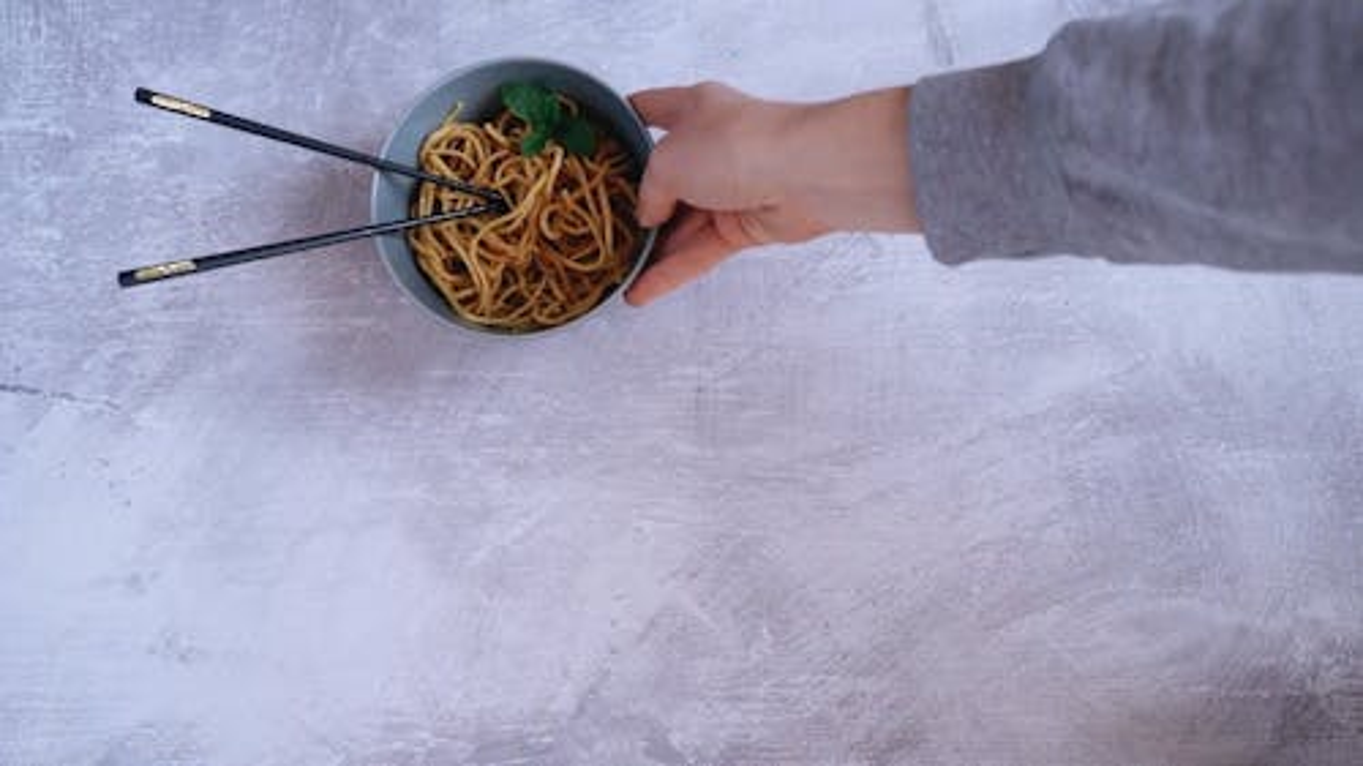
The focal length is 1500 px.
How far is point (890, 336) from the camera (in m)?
0.910
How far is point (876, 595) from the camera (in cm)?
89.2
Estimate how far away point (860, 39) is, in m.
0.926
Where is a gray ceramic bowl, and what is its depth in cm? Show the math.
Location: (483, 107)
Edges: (377, 243), (598, 80)
Span in the image = sqrt((598 - 377)^2 + (243 - 80)^2) = 275 px
Physical span ≈ 15.3 cm
Distance = focal length * physical span / span in the image = 1500 * 15.3 / 275 = 83.5 cm
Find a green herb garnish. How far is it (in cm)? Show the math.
Location: (546, 121)
Edges: (502, 85), (590, 154)
Span in the image = sqrt((590 - 502)^2 + (154 - 85)^2) = 112 px
Physical span ≈ 6.2 cm
Distance = focal length * physical span / span in the image = 1500 * 6.2 / 112 = 83.0 cm
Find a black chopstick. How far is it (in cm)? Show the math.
Location: (287, 246)
Edges: (118, 279), (500, 208)
Span in the image = sqrt((500 - 118)^2 + (279 - 208)^2) = 389 px
Physical span ≈ 19.0 cm
Distance = focal length * physical span / span in the image = 1500 * 19.0 / 389 = 73.3 cm
